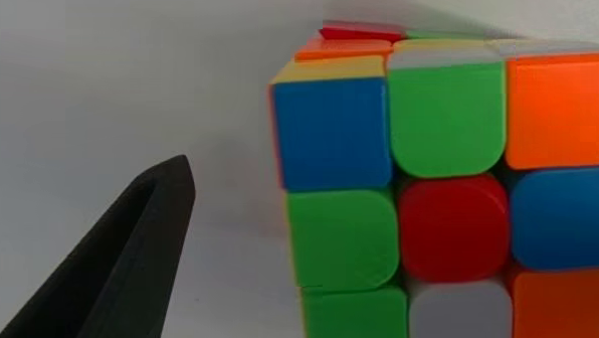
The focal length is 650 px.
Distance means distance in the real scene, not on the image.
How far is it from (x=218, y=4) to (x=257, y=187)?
4.5 cm

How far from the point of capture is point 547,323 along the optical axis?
108 millimetres

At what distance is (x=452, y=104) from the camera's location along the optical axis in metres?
0.100

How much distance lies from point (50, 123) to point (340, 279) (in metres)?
0.095

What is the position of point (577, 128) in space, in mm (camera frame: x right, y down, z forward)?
(44, -7, 99)

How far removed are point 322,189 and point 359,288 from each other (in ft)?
0.061

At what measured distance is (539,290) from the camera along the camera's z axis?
4.21 inches

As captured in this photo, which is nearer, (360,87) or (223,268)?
(360,87)

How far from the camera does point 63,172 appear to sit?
0.173 m

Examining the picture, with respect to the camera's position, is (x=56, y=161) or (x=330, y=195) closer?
(x=330, y=195)

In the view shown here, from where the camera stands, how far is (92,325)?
0.083 metres

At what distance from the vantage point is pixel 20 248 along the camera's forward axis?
180 mm

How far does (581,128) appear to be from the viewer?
0.099 meters

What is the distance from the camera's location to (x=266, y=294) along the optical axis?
17.7 centimetres

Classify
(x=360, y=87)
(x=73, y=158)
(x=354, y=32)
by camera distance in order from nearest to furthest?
(x=360, y=87) < (x=354, y=32) < (x=73, y=158)

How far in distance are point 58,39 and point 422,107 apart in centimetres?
10.1

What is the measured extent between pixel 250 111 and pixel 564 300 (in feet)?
0.292

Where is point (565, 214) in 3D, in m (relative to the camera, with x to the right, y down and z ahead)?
(0.044, 0.008, 0.103)

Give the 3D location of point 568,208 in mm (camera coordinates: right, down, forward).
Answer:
(45, 7, 103)

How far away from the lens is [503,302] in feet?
0.355

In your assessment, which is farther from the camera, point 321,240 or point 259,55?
point 259,55

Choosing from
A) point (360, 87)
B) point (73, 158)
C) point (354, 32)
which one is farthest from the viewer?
point (73, 158)

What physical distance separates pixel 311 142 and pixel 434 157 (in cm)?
2.0
